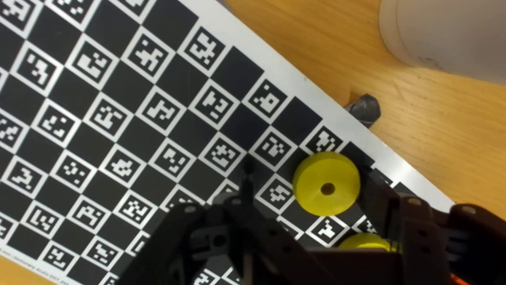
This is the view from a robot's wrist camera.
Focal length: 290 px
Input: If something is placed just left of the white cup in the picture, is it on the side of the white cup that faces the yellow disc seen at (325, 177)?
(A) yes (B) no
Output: (A)
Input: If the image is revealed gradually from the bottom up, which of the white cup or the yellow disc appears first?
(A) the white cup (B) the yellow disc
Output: (B)
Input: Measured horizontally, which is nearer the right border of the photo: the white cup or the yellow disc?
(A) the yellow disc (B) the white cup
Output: (B)
